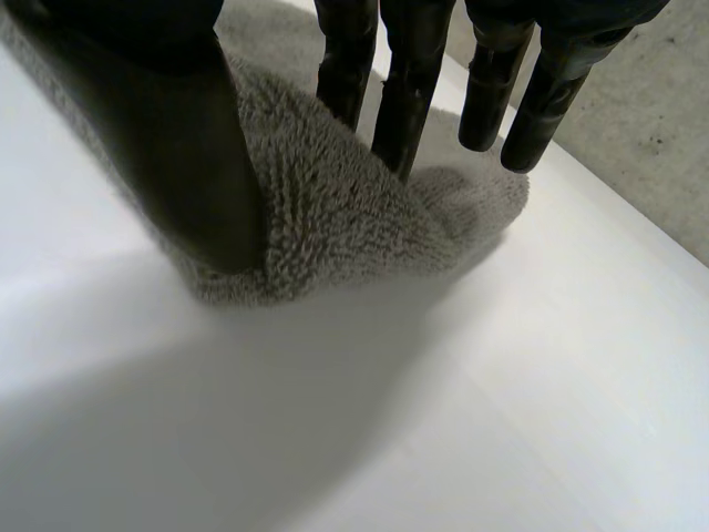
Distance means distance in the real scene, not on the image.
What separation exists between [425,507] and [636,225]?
482mm

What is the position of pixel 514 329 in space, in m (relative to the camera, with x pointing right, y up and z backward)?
(0.104, -0.043, -0.276)

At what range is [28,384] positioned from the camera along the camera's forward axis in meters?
0.150

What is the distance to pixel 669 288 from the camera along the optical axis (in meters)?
0.426

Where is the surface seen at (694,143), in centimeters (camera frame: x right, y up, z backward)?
(41.9, 14.5, -52.7)

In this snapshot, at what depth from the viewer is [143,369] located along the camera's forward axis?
16.7 centimetres

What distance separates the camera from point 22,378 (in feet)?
0.493

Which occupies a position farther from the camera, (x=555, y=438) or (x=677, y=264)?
(x=677, y=264)

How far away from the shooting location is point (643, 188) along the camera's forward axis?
1.867 feet

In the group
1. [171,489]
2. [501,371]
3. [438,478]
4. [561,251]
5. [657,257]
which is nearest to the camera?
[171,489]

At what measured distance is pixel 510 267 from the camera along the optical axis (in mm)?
314

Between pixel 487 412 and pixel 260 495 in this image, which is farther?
pixel 487 412

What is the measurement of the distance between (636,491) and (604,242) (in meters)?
0.261

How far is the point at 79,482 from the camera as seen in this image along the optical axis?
0.140 metres

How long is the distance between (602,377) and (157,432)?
10.46 inches

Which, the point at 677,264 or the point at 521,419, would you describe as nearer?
the point at 521,419

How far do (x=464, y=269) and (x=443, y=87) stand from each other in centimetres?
34.0

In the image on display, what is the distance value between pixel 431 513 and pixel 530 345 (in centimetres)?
13.5

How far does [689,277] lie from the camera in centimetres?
47.8

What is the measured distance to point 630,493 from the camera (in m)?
0.231

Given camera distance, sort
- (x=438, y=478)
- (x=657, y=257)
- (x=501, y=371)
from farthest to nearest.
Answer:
1. (x=657, y=257)
2. (x=501, y=371)
3. (x=438, y=478)

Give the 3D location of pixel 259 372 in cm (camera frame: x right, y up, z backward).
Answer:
(-3.9, -4.7, -18.6)

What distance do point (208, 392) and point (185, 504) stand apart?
40 millimetres
